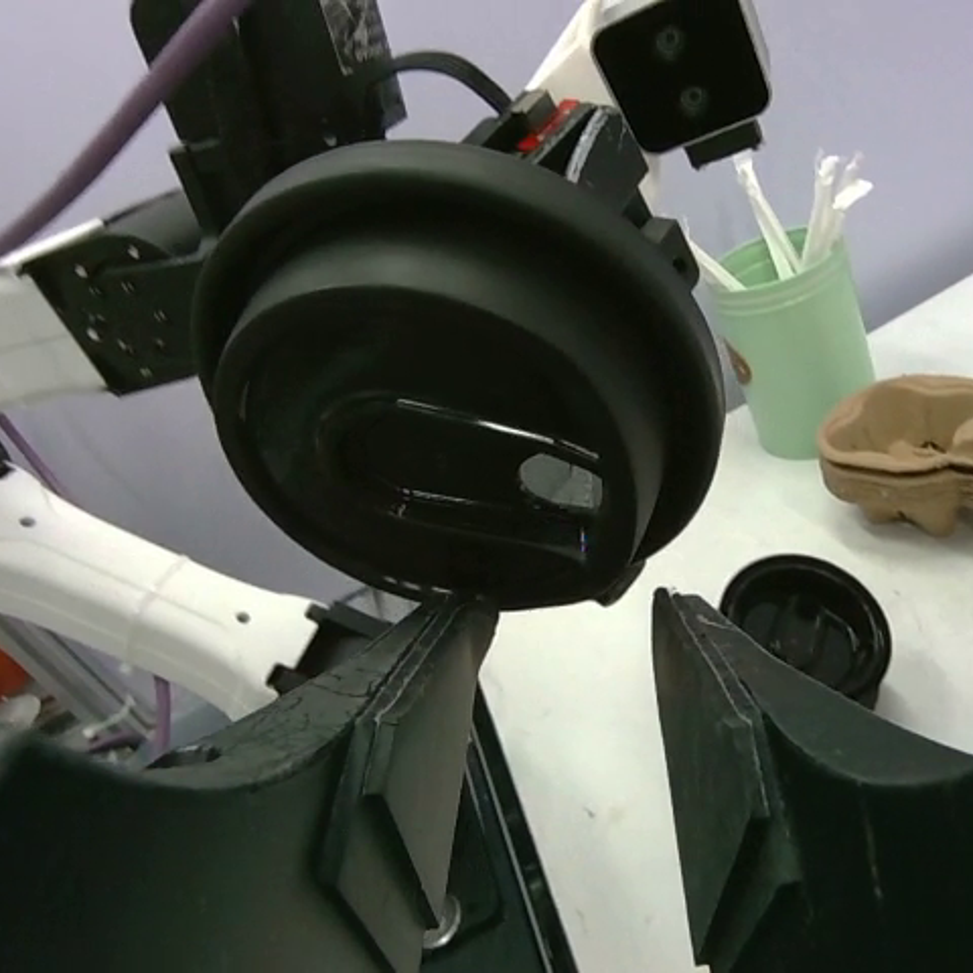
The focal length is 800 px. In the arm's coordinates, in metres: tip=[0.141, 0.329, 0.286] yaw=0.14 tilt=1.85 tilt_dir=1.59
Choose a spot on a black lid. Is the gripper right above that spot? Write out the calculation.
Black lid: pixel (457, 376)
Spot straight below the gripper: below the picture
Error right in the picture ≈ 0.006 m
Error up in the picture ≈ -0.013 m (measured in the arm's xy plane; from this camera angle, the point appears above the landing spot)
Picture right, in the arm's axes = (cos(yaw), sin(yaw)) = (cos(0.14), sin(0.14)) = (0.990, 0.140)
Picture up, in the arm's axes = (-sin(yaw), cos(yaw)) = (-0.140, 0.990)
Move = error right × picture right + error up × picture up = 0.006 × (0.990, 0.140) + (-0.013) × (-0.140, 0.990) = (0.008, -0.012) m
Target = tip + move = (0.141, 0.329) + (0.008, -0.012) = (0.149, 0.317) m
Length of the move = √(0.008² + (-0.012)²) = 0.014 m
Lined up (within 0.02 m)? 0.014 < 0.02, so yes
